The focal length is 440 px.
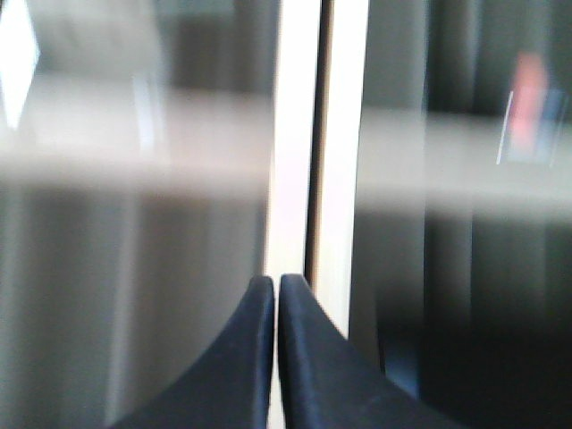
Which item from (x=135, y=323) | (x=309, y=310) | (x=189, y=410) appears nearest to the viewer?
(x=189, y=410)

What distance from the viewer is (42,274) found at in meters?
0.56

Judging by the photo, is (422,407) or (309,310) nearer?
(422,407)

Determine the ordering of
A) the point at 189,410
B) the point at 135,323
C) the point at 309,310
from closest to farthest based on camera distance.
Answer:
the point at 189,410, the point at 309,310, the point at 135,323

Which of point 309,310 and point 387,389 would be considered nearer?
point 387,389

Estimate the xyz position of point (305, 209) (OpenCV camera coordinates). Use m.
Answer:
(0.018, 0.008, 0.265)

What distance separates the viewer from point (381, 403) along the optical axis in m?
0.06

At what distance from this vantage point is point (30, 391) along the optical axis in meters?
0.56

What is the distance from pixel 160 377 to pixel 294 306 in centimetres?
55.1

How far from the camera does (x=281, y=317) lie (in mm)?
94

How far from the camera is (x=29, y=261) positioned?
0.56 m

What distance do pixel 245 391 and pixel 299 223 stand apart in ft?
0.65

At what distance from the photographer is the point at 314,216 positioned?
0.868 feet

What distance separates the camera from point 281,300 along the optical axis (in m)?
0.10

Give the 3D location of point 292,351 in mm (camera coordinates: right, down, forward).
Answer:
(3, 28, 80)

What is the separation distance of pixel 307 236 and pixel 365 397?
199 mm

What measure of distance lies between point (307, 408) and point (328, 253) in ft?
0.66

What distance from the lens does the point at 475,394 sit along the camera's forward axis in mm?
480

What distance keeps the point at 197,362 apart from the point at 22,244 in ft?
1.84

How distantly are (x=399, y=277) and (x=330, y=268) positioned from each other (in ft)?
1.20

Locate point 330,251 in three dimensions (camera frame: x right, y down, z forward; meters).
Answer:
(0.033, 0.033, 0.262)

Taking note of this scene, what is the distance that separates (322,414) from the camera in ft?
0.20
